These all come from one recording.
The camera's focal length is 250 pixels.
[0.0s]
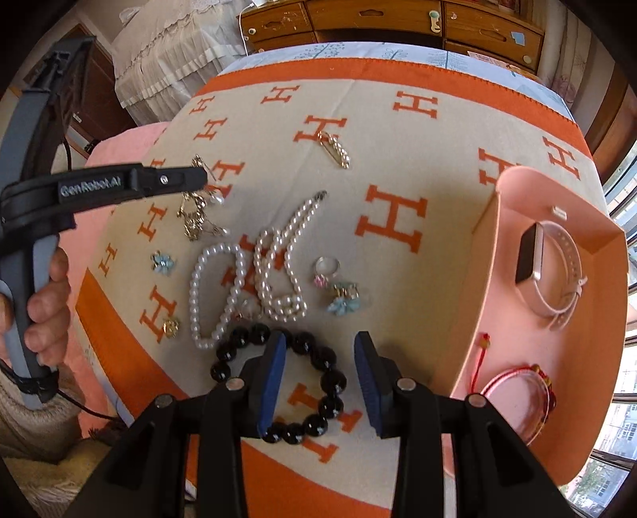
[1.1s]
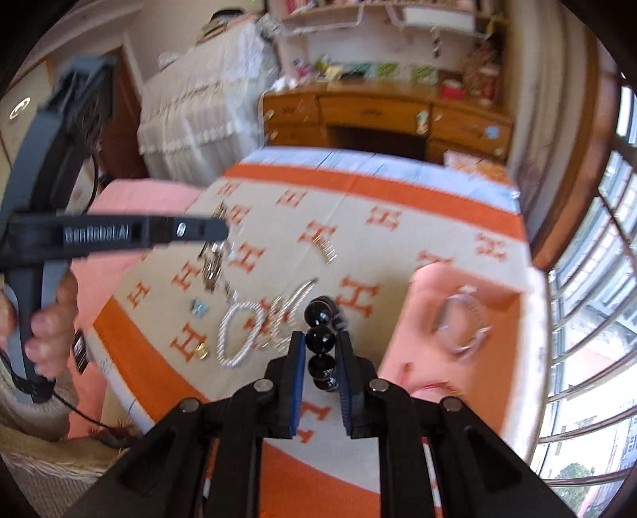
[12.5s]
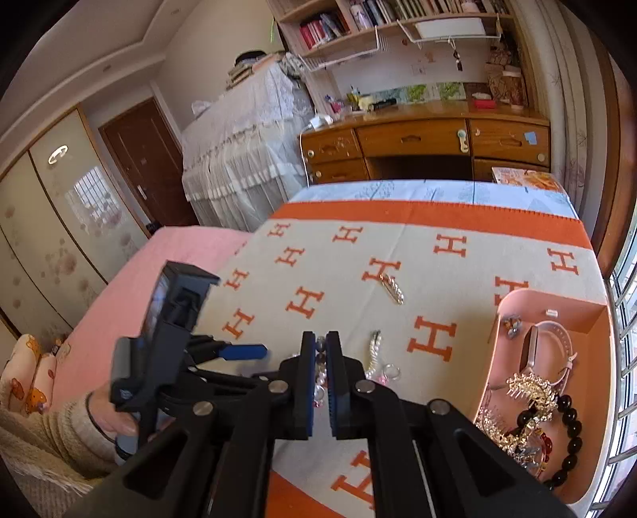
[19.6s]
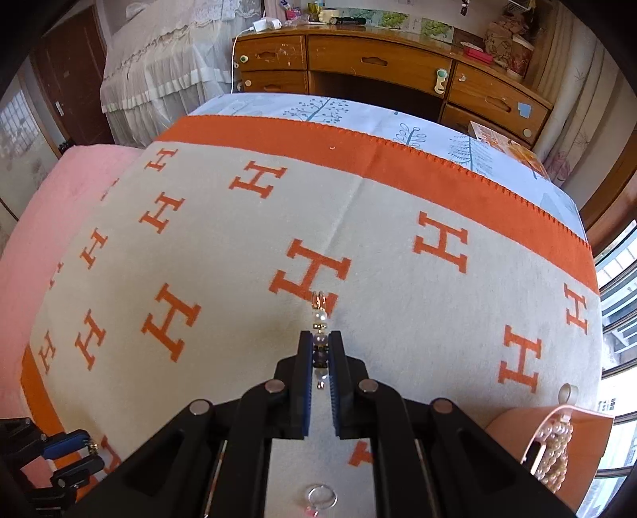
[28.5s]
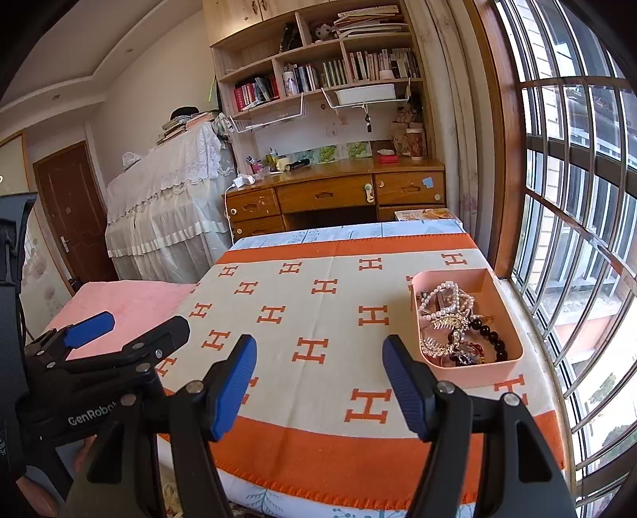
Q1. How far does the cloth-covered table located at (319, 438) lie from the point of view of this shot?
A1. The image puts the cloth-covered table located at (319, 438) at a depth of 21.8 centimeters.

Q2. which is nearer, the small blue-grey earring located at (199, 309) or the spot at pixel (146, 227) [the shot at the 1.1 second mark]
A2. Of the small blue-grey earring located at (199, 309) and the spot at pixel (146, 227), the one in front from the camera's view is the spot at pixel (146, 227).

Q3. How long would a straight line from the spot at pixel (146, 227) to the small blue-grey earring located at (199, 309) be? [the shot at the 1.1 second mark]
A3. The distance of the spot at pixel (146, 227) from the small blue-grey earring located at (199, 309) is about 23.5 centimeters.

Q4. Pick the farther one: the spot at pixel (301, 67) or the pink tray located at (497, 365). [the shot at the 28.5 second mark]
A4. Of the spot at pixel (301, 67) and the pink tray located at (497, 365), the one farther from the camera is the spot at pixel (301, 67).

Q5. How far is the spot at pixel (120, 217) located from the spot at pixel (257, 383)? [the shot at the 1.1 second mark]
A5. The distance separating the spot at pixel (120, 217) and the spot at pixel (257, 383) is roughly 9.0 centimeters.

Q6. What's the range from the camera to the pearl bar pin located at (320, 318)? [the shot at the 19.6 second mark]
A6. The image puts the pearl bar pin located at (320, 318) at a depth of 13.8 centimeters.

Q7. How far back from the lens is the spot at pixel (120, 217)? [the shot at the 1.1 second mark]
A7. Measured from the camera, the spot at pixel (120, 217) is 7.6 centimeters away.

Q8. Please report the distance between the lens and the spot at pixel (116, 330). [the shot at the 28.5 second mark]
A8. Looking through the camera, the spot at pixel (116, 330) is about 68.8 centimeters away.

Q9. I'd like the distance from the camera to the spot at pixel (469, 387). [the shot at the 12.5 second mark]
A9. The distance between the lens and the spot at pixel (469, 387) is 16.9 centimeters.

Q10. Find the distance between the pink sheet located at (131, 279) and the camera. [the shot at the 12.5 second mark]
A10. The estimated depth of the pink sheet located at (131, 279) from the camera is 117.7 centimeters.

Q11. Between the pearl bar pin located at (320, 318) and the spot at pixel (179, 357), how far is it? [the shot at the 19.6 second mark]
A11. Measured in 3D, the distance from the spot at pixel (179, 357) to the pearl bar pin located at (320, 318) is 10.1 centimeters.

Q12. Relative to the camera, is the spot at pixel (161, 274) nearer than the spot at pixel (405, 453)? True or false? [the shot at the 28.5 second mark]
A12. false

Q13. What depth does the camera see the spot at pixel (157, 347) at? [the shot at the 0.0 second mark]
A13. The camera's distance to the spot at pixel (157, 347) comes out to 18.3 centimeters.

